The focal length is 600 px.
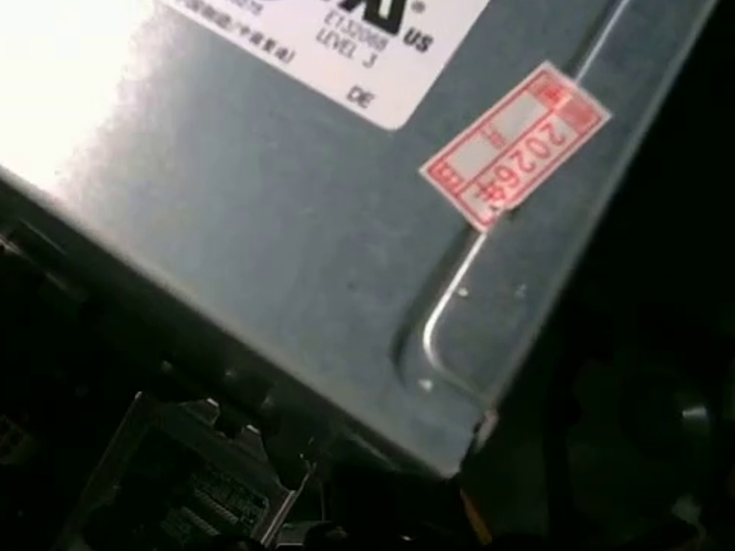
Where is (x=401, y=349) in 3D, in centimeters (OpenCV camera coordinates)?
(0.2, 0.5, 4.1)

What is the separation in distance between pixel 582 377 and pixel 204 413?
0.397ft

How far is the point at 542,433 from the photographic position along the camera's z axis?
0.196 m

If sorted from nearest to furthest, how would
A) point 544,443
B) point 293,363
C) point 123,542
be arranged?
1. point 293,363
2. point 123,542
3. point 544,443

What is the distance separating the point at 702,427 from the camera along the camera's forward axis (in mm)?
203

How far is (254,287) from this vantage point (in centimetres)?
4.2

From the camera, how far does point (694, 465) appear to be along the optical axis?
7.85 inches

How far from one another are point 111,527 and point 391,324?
15.5cm

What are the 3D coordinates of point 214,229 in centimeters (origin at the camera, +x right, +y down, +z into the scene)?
(-1.1, -0.3, 4.2)

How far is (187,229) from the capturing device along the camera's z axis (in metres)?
0.042

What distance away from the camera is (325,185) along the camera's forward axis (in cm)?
4.4

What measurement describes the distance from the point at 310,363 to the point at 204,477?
0.145 m

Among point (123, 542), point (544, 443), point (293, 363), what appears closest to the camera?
point (293, 363)

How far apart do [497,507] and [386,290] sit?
0.166 meters

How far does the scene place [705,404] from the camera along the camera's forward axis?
205 mm

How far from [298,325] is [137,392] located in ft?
0.491

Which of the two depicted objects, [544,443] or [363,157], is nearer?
[363,157]

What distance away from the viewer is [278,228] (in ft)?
0.141

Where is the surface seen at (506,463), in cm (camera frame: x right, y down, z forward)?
(4.3, 5.9, 19.2)

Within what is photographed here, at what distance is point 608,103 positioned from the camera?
49mm

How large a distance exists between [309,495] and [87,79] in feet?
0.490

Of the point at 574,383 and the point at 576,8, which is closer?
the point at 576,8
